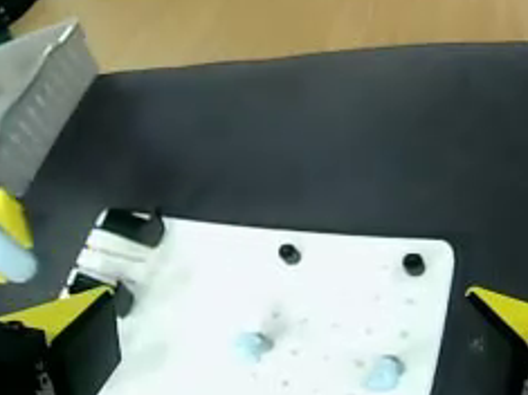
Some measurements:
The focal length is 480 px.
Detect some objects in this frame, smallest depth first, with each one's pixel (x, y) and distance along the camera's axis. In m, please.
light blue round knob: [385, 375]; 0.228 m
light blue round knob: [252, 346]; 0.262 m

